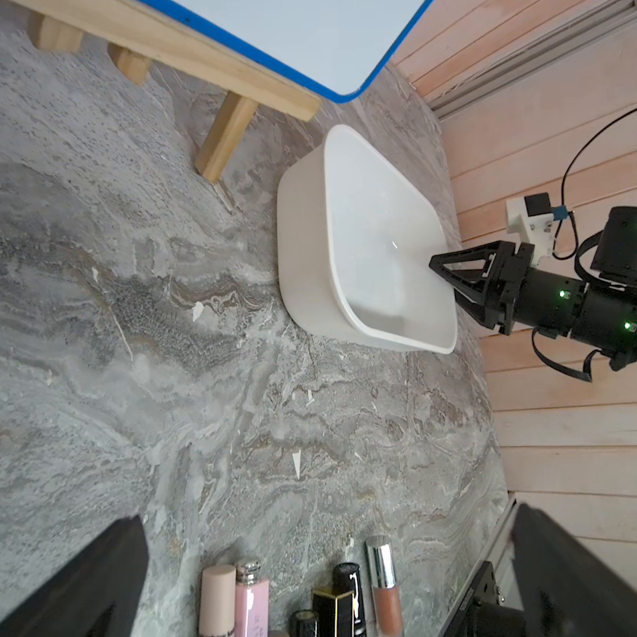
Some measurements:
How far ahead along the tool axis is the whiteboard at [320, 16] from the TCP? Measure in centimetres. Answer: 17.0cm
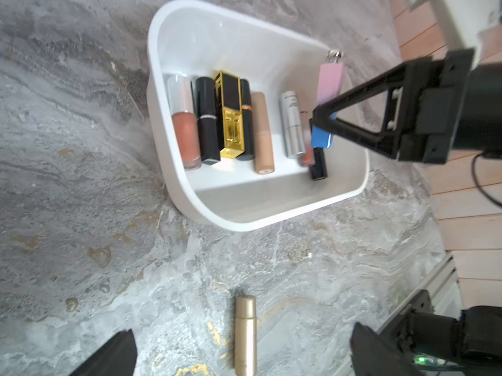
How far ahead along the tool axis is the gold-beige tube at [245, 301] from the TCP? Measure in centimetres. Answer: 9.0cm
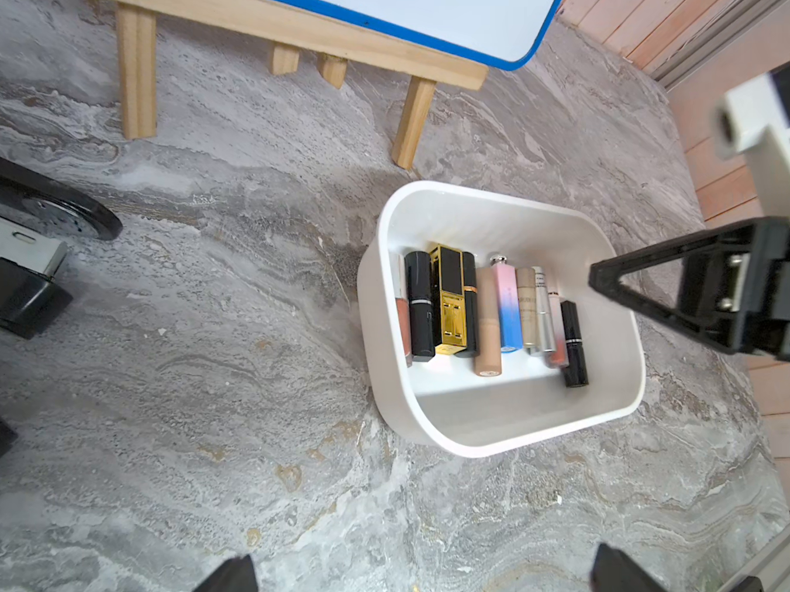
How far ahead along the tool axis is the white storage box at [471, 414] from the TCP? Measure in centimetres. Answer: 18.5cm
